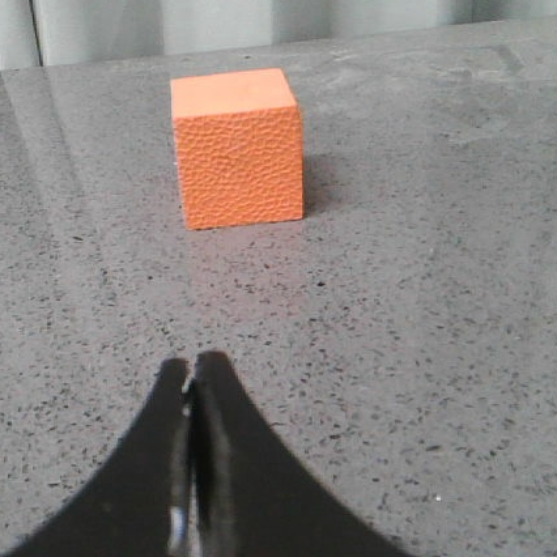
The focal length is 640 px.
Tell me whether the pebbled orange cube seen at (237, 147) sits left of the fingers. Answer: no
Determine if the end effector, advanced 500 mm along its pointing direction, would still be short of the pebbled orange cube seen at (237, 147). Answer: no
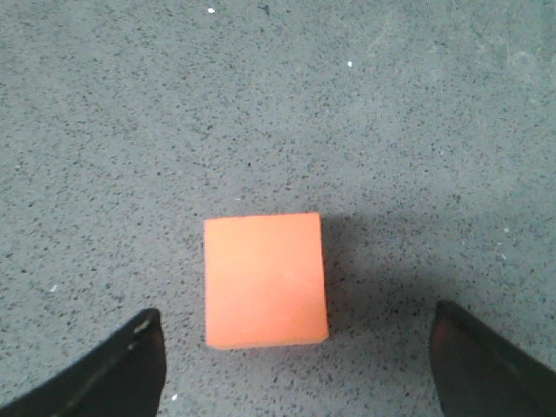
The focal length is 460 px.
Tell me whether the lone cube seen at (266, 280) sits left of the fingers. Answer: yes
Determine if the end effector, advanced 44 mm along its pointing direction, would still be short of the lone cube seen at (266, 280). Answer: yes
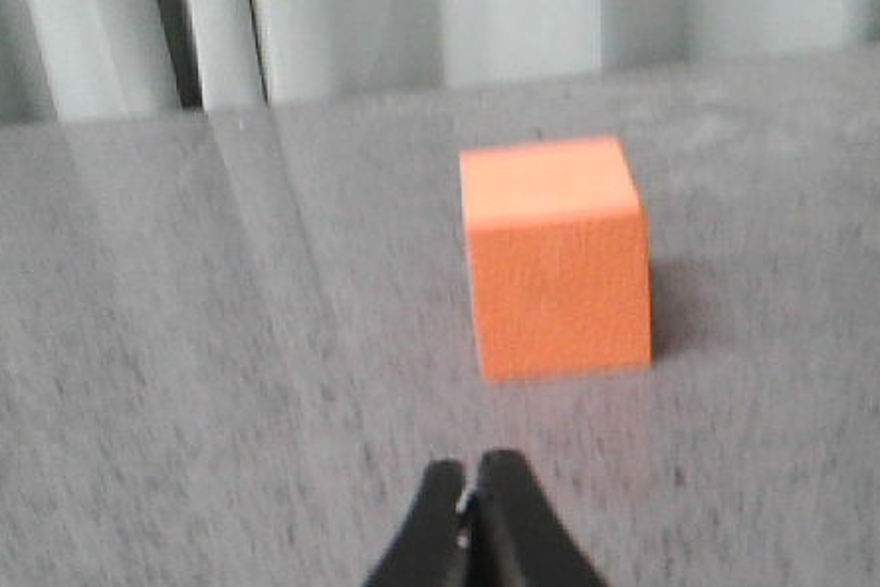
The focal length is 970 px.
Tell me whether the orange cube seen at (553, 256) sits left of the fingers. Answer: no
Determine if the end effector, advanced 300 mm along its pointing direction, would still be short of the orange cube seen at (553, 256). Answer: no
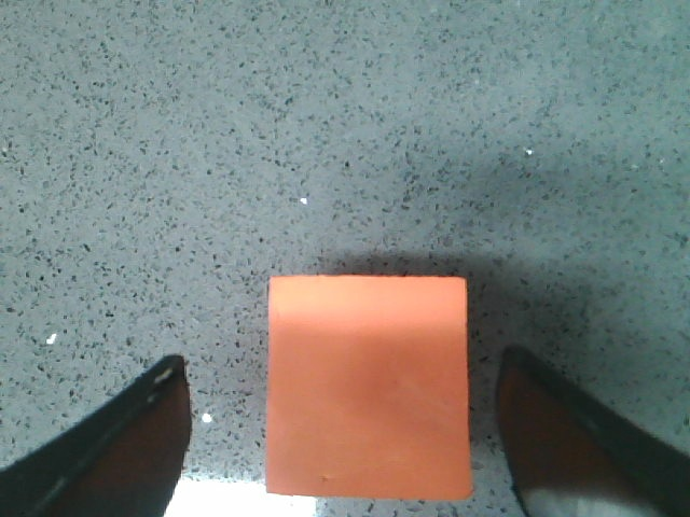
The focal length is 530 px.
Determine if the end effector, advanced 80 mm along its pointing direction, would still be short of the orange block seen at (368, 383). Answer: no
